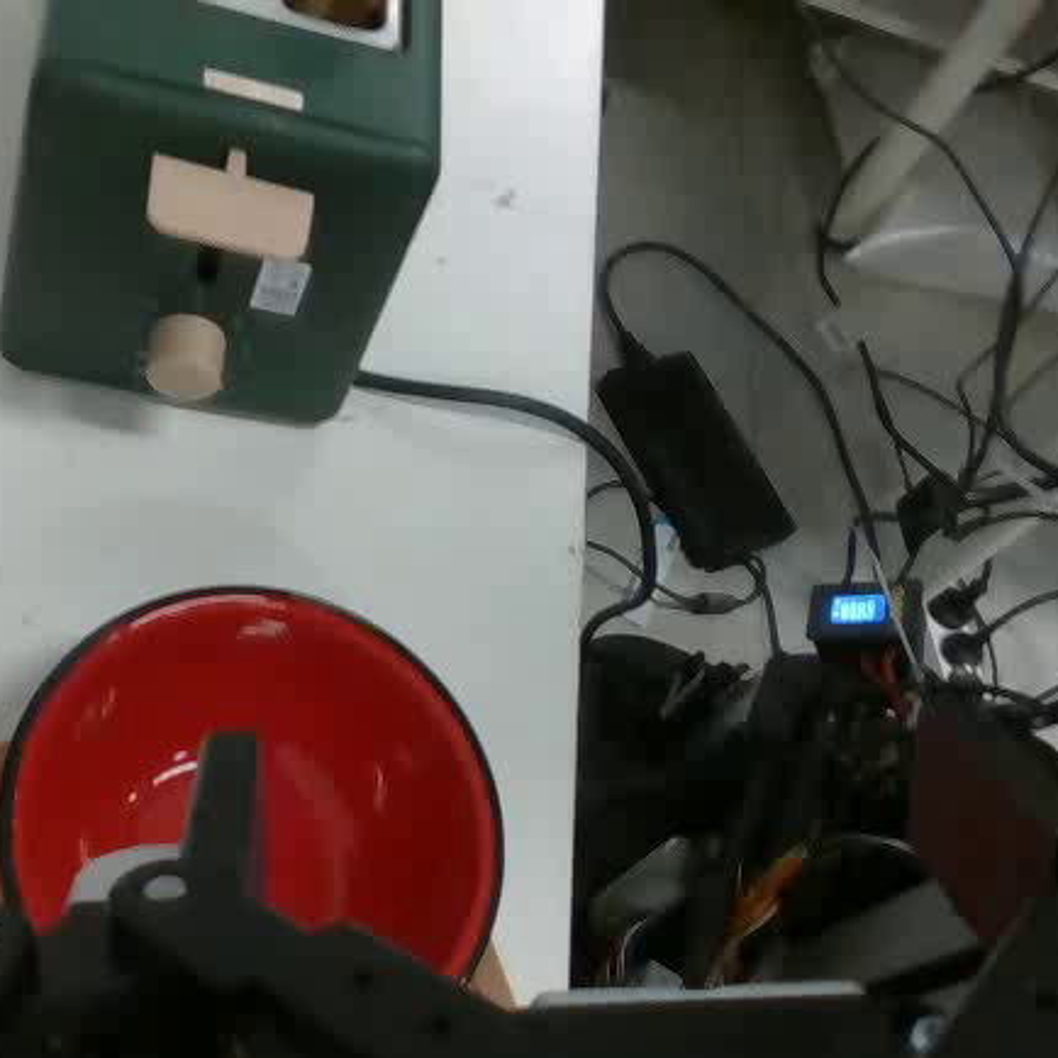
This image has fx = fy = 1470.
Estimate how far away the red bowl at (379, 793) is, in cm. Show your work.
Actual span ≈ 15.8 cm
Edge pixels: (13, 745), (495, 798)
Span in the image = √((495 - 13)² + (798 - 745)²) = 485 px
Distance = focal length · actual span / span in the image = 1470 · 15.8 / 485 = 47.9 cm
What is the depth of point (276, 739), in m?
0.52
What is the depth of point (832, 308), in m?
1.53
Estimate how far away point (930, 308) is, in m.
1.57
